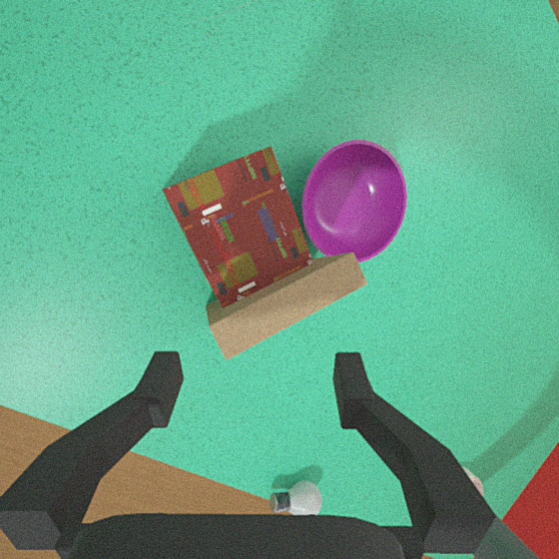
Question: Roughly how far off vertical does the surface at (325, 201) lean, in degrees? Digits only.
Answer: 90

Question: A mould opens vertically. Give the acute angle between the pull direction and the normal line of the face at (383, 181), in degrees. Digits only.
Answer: 54

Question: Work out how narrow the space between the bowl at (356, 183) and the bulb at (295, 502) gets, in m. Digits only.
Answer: 0.24

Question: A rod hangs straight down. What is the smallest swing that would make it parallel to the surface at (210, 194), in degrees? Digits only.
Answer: 90

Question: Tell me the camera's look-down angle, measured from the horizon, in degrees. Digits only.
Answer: 65

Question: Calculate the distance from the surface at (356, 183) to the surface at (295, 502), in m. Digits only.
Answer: 0.31

